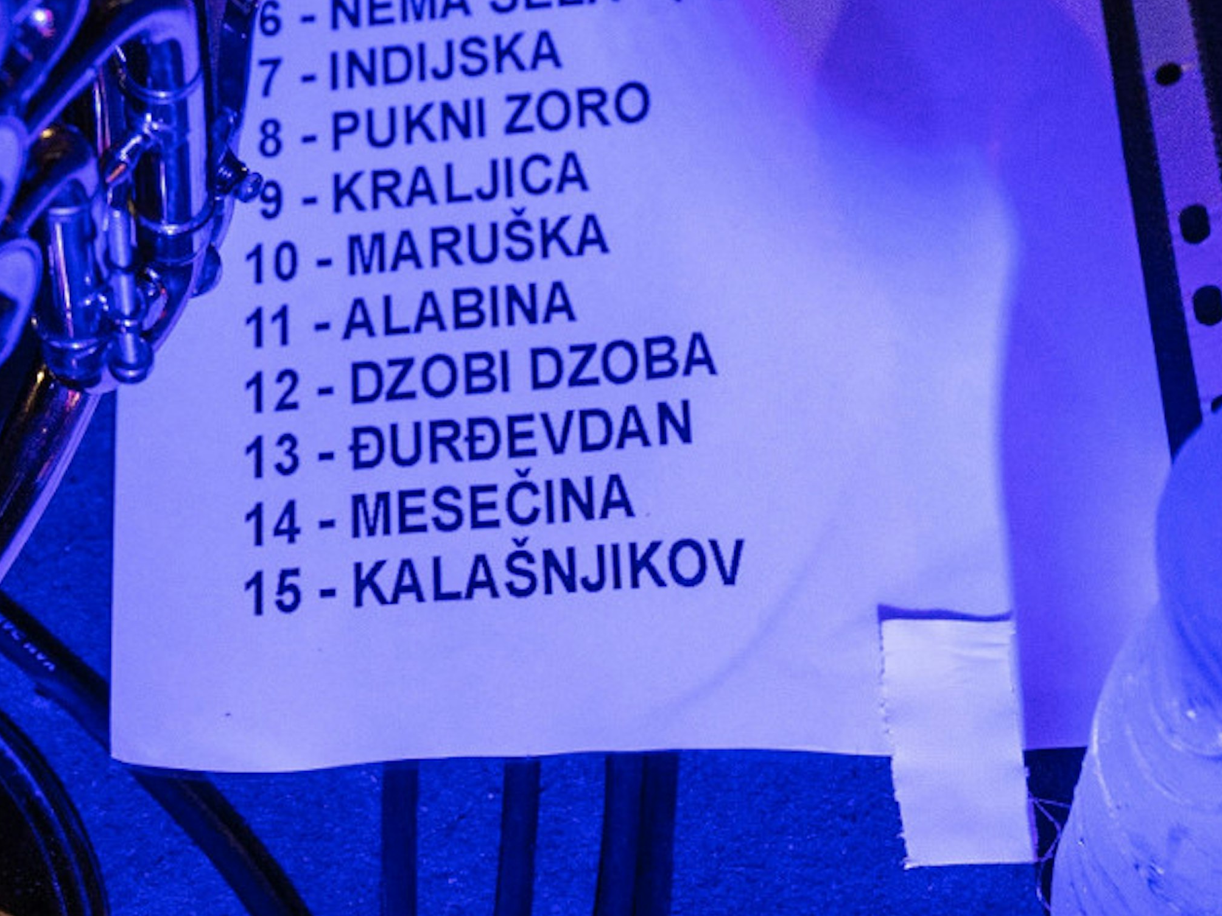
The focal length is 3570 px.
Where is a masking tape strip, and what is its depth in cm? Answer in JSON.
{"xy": [955, 736], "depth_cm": 63.9}
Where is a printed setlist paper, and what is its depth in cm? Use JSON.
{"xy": [646, 182], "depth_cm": 69.9}
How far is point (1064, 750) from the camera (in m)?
0.638
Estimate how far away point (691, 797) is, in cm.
64.4
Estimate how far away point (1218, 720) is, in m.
0.596
